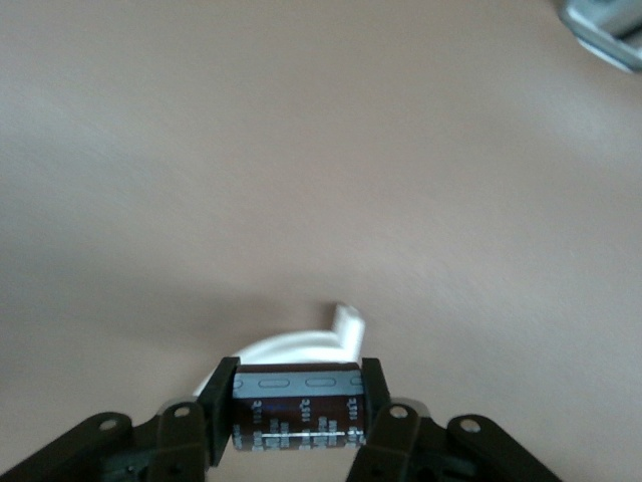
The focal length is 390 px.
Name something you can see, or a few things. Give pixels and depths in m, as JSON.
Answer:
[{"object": "white curved strip", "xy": [306, 346], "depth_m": 0.207}, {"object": "capacitor", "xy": [298, 412], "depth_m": 0.134}]

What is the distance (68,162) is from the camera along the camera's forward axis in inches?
8.12

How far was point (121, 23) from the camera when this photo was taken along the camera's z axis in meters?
0.209

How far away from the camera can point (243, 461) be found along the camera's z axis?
0.225 meters

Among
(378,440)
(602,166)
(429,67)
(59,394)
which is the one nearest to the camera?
(378,440)

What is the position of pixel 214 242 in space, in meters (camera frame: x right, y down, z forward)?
(-0.062, -0.002, 0.220)

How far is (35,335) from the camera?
0.205m

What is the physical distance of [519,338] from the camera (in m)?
0.253

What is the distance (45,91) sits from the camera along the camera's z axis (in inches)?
8.02

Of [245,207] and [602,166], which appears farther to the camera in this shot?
[602,166]

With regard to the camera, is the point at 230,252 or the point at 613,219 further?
the point at 613,219

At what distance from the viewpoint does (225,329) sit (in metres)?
0.221

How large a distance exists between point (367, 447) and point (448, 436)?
0.099 feet

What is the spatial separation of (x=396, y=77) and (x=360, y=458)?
214 mm

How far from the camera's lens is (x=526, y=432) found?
0.255m

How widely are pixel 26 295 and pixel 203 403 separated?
0.146 meters

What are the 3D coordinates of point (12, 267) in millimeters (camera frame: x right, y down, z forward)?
(-164, 12, 203)

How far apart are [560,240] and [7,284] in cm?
32.9
